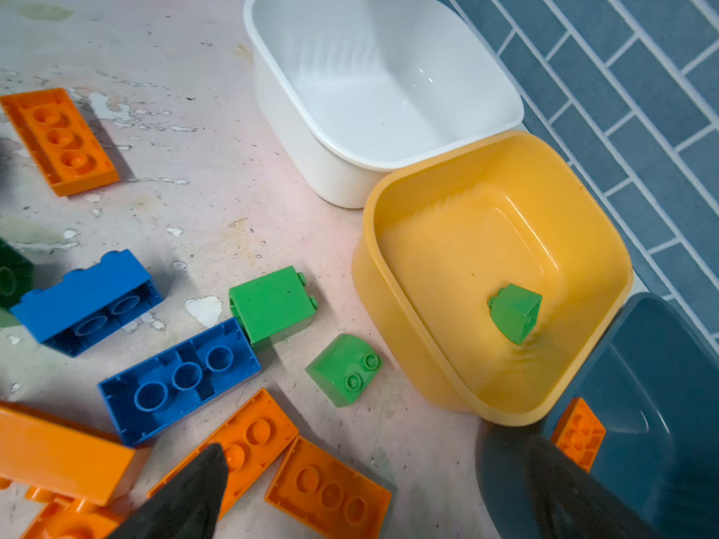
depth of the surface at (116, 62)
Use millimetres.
241
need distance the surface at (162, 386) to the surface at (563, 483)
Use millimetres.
166
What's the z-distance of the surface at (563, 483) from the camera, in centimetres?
7.1
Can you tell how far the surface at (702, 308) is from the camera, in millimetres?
371
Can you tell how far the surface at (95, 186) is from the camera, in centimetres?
19.4
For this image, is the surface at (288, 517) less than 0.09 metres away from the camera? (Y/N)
N
